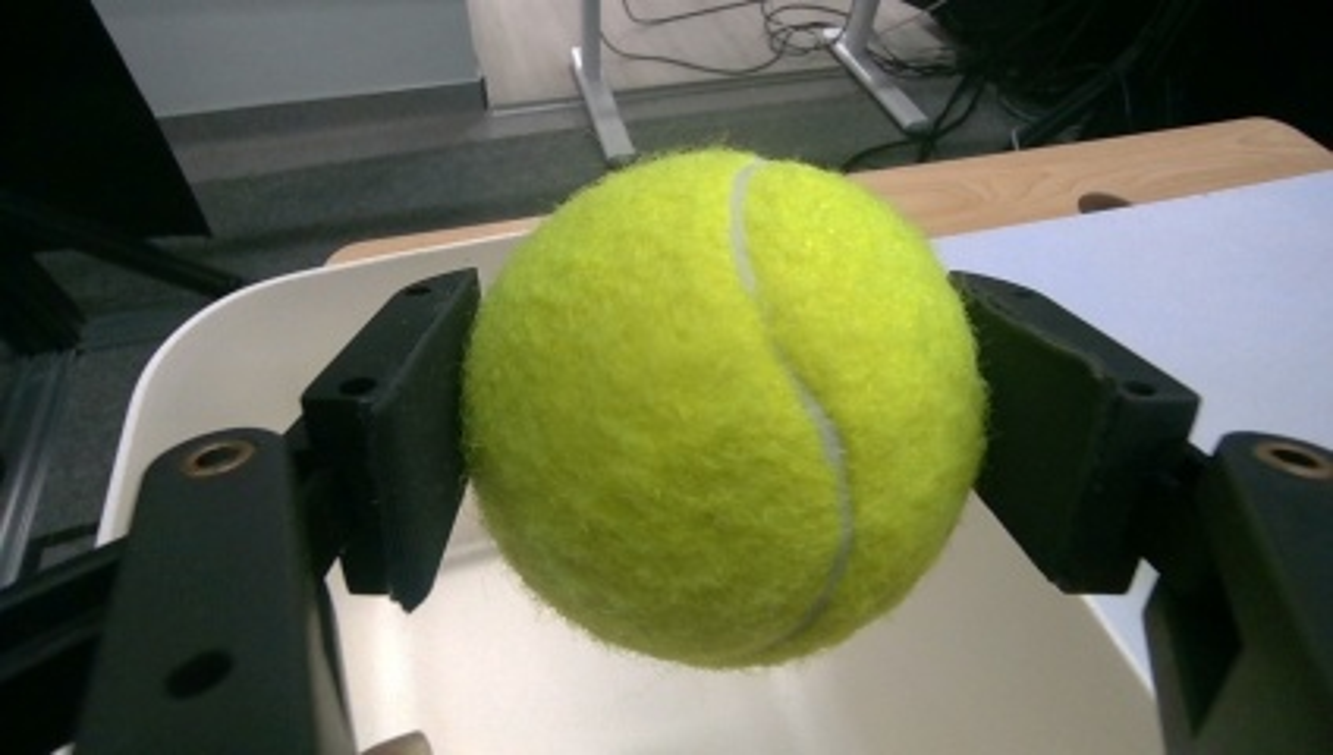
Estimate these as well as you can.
open gripper how much for the tennis ball at (724, 404), in m? Return JSON. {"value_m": 0.070}
I want to know how far the tennis ball at (724, 404) is from the camera. I need it in m. Return JSON. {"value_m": 0.074}
